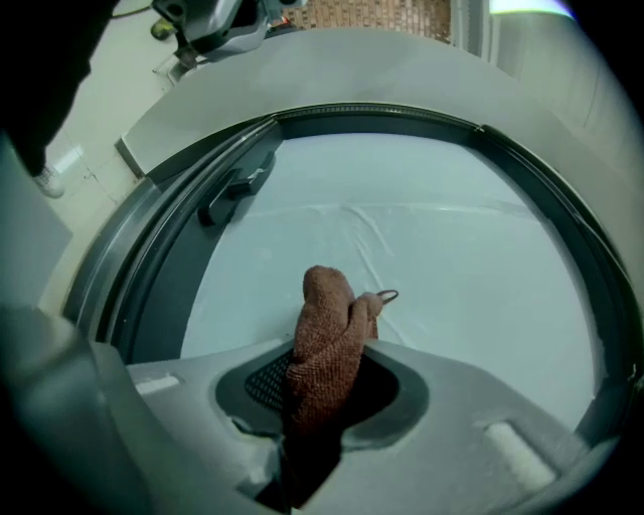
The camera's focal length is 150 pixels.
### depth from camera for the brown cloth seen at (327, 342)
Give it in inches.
About 2.9in

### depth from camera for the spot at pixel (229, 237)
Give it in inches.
About 7.8in

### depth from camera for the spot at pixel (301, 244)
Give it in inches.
About 6.9in

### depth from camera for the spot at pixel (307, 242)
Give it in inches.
About 7.0in

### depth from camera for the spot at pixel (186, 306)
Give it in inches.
About 5.3in

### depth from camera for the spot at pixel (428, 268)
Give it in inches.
About 5.6in

